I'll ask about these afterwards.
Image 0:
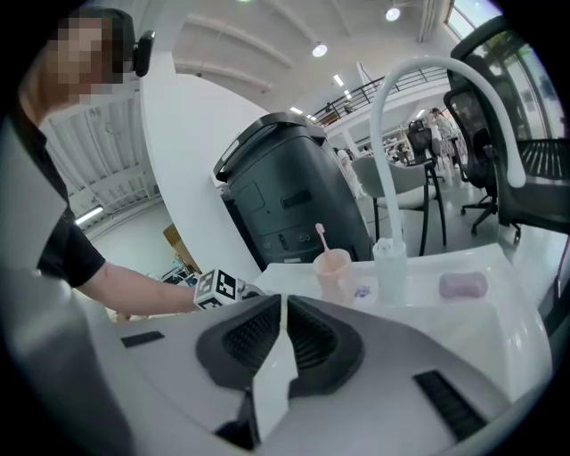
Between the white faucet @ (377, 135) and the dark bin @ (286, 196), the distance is 0.41 metres.
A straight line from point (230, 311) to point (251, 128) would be 0.53 metres long.
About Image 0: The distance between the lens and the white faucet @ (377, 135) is 0.13 metres.
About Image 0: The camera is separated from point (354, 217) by 0.60 metres.
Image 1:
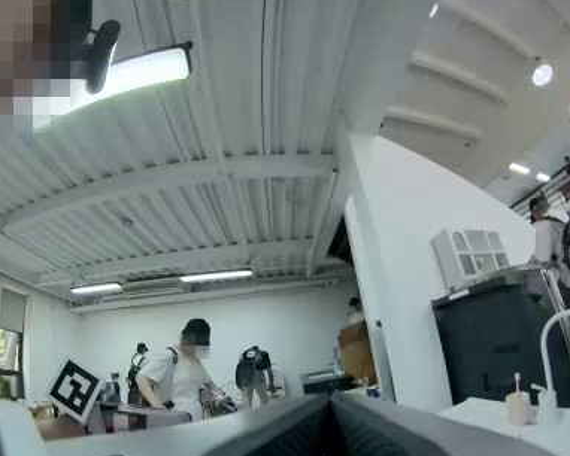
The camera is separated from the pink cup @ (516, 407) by 0.30 metres.
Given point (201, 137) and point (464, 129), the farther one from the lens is point (464, 129).
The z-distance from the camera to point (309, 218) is 3.10 metres.
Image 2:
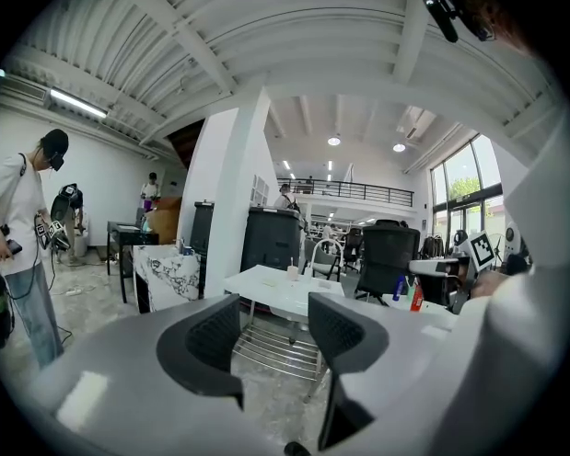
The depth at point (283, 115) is 5.28 metres.
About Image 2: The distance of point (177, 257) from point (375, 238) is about 1.64 metres.
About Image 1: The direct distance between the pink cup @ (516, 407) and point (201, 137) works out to 2.47 metres.
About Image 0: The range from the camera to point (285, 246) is 0.62 metres.
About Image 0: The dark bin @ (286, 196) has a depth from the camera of 0.52 metres.
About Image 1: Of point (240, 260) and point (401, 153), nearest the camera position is point (401, 153).
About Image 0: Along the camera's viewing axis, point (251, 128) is 0.40 metres out.
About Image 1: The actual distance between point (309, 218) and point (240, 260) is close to 1.37 metres.
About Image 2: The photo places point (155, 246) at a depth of 1.07 metres.
